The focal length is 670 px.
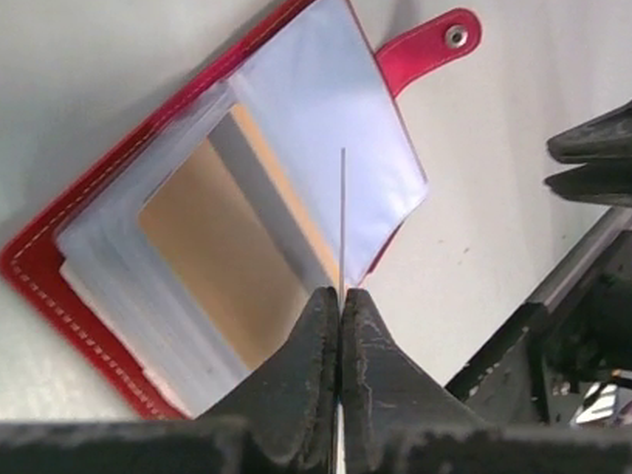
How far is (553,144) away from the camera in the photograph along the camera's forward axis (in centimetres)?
20.2

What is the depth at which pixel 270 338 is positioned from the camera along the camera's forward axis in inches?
8.49

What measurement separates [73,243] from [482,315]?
0.786 ft

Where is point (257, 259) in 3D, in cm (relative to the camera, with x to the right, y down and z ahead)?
(-1.7, 0.7, 20.3)

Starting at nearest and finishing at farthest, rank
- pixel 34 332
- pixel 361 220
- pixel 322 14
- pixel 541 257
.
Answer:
pixel 34 332 < pixel 322 14 < pixel 361 220 < pixel 541 257

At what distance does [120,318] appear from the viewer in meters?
0.179

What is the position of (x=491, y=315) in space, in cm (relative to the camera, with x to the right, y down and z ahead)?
(9.7, 4.3, 36.0)

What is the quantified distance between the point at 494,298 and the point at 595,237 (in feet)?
0.507

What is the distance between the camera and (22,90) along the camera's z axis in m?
0.166

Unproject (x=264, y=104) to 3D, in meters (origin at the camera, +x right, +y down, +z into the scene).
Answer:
(-0.016, -0.043, 0.214)

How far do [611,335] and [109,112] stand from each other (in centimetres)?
36.4

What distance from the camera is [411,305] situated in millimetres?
299

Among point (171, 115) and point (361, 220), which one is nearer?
point (171, 115)

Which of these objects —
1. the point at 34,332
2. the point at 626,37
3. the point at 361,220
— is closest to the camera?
the point at 34,332

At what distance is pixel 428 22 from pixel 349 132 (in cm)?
7.0

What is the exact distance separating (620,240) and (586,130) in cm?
33.3

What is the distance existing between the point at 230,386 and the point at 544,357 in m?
0.247

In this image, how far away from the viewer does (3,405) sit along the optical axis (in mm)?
166

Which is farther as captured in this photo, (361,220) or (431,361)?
(431,361)

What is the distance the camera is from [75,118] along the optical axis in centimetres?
17.7

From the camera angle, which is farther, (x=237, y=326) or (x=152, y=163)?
(x=237, y=326)

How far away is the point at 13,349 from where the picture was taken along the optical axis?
6.59 inches

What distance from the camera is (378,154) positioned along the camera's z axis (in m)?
0.260
